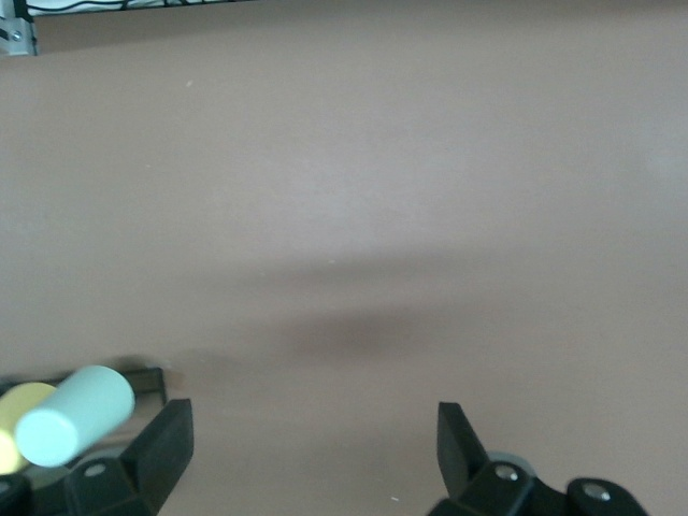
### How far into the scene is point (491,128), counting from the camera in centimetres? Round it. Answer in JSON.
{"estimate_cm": 50}

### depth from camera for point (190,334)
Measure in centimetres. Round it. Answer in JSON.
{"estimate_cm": 53}

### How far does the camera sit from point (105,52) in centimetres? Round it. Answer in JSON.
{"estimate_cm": 50}

